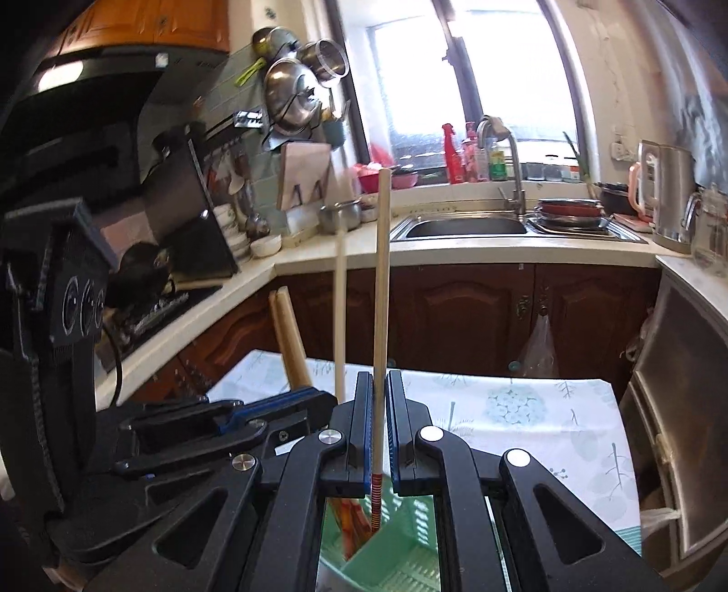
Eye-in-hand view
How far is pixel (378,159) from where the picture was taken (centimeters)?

Roughly 126.5cm.

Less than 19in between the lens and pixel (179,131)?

No

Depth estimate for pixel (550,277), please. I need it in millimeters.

Pixel (550,277) sits about 567mm away.

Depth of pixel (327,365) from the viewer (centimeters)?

Approximately 50.0cm.

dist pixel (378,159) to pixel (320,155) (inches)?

About 15.5in apart.

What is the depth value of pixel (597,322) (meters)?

That's 0.559m.

